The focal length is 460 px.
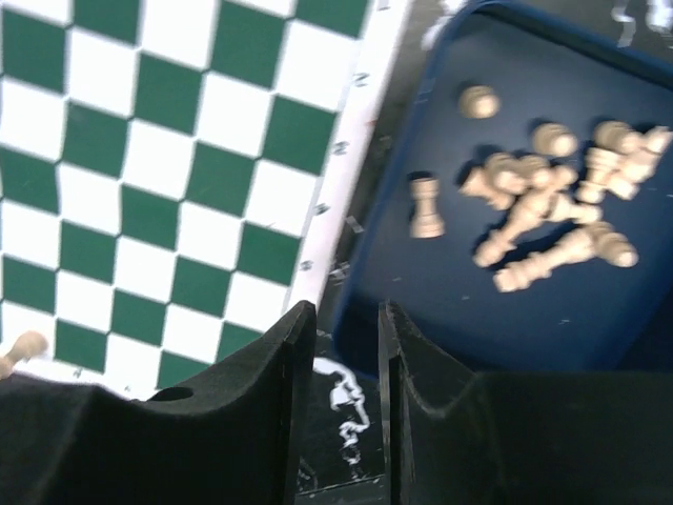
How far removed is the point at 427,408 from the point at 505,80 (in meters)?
0.221

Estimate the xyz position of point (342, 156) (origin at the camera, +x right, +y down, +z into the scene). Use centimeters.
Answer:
(0.4, -5.3, 25.3)

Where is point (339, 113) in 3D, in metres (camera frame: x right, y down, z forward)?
(0.002, -0.074, 0.245)

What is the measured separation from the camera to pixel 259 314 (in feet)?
0.977

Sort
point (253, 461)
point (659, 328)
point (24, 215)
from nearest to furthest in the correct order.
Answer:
point (253, 461), point (659, 328), point (24, 215)

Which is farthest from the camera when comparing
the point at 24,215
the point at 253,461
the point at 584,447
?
the point at 24,215

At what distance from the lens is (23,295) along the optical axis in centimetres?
31.5

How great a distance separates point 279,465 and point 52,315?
0.290 metres

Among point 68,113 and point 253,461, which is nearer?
point 253,461

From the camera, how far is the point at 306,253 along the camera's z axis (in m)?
0.277

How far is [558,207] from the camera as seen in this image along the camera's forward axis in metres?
0.234

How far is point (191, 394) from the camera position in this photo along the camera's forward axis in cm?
7.4

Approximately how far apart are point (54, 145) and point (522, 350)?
0.307m

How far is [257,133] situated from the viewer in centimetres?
25.4

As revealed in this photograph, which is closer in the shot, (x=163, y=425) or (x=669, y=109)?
(x=163, y=425)

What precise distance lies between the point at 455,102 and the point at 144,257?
207 millimetres

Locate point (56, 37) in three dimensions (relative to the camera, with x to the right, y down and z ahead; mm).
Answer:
(-147, -113, 249)

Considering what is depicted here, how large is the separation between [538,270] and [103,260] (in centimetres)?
26.3

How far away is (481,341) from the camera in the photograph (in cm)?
28.4

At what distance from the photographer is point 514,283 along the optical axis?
243 millimetres

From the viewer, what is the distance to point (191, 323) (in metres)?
0.307

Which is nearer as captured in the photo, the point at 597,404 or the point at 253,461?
the point at 597,404

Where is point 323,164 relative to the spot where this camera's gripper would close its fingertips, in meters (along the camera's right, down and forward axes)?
(-0.009, -0.068, 0.107)

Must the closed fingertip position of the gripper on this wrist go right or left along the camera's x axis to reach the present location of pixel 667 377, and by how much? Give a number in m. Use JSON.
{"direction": "right", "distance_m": 0.022}

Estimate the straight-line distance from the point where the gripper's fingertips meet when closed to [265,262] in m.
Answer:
0.142

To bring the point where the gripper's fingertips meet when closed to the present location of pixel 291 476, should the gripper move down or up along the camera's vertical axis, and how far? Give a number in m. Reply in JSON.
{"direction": "down", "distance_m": 0.034}

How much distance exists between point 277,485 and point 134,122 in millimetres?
231
